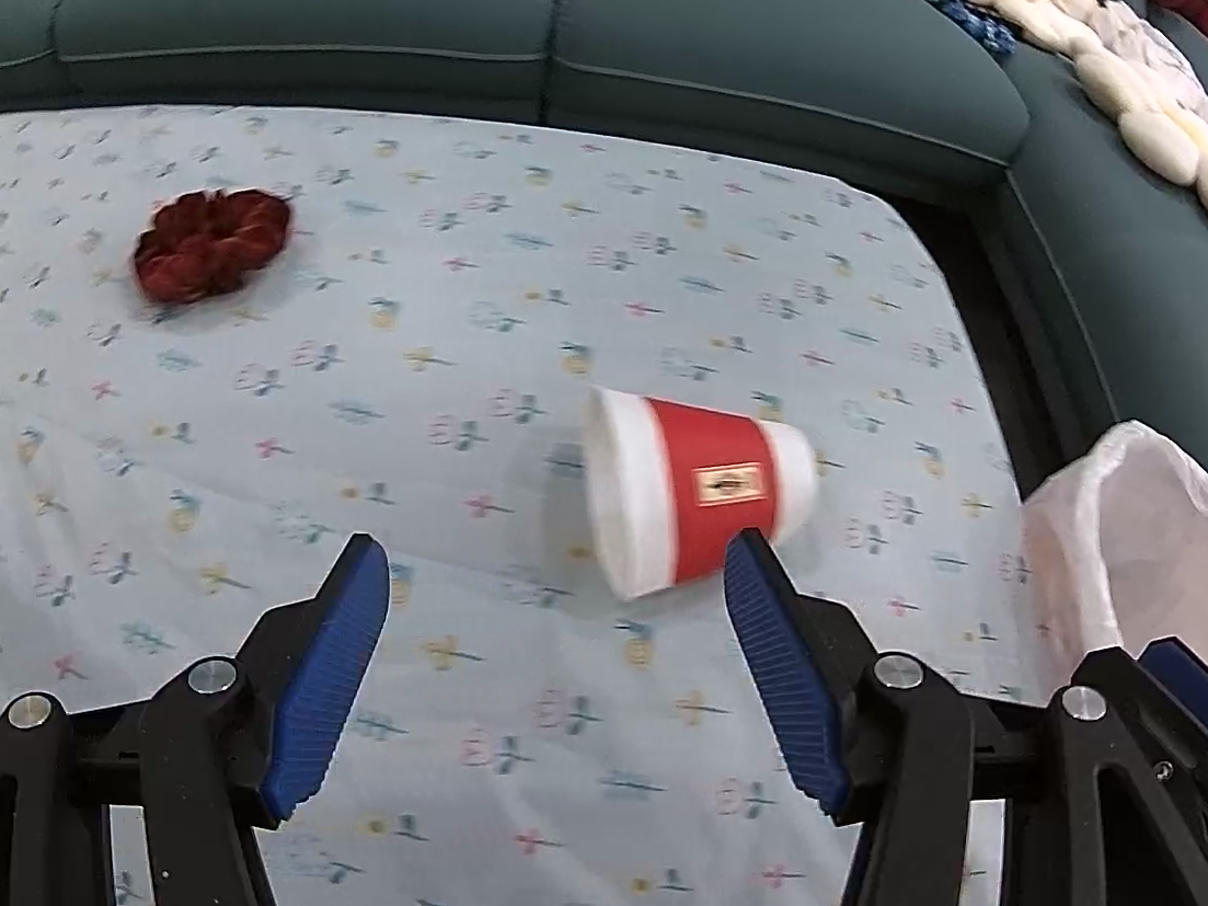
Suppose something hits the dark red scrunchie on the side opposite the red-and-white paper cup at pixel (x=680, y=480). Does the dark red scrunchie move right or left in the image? right
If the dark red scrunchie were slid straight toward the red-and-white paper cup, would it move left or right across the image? right
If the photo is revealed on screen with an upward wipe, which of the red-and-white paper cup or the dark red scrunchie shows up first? the red-and-white paper cup
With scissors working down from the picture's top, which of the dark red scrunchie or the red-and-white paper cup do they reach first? the dark red scrunchie
